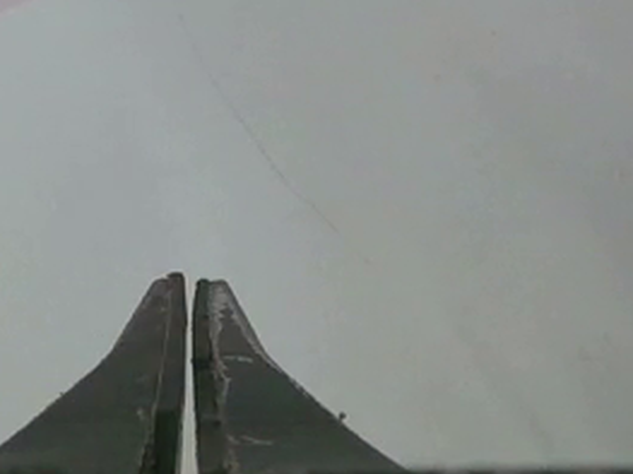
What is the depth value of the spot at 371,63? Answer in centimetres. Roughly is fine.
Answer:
57 centimetres.
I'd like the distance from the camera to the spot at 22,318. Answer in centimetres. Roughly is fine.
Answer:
49 centimetres.
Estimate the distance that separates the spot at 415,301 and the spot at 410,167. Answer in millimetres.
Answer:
87 millimetres.
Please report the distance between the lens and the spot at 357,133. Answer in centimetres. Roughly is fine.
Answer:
53 centimetres.
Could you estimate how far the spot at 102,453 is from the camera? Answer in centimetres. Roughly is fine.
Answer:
8 centimetres.
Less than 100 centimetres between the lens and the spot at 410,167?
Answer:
Yes.
